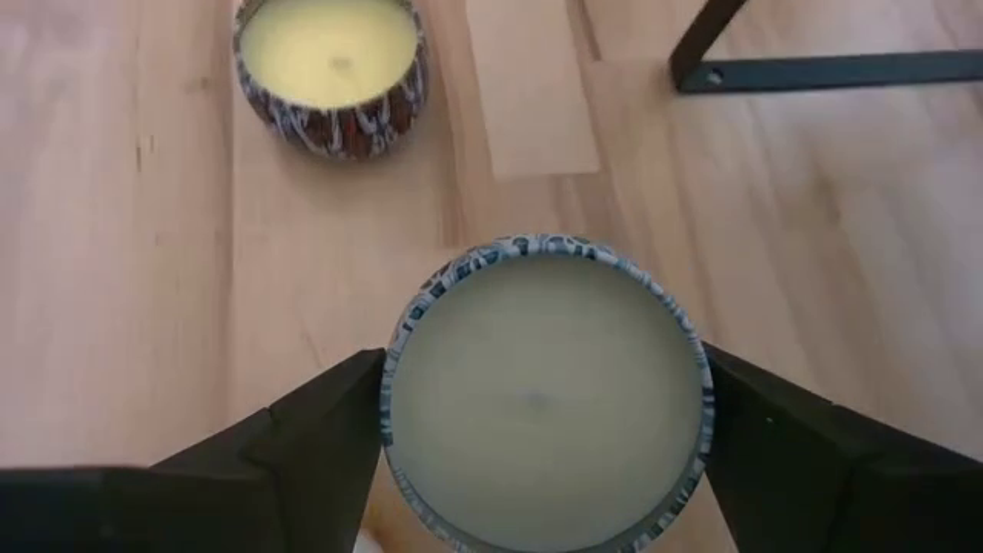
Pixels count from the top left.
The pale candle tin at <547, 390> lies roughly 1.7 centimeters from the fingertips.
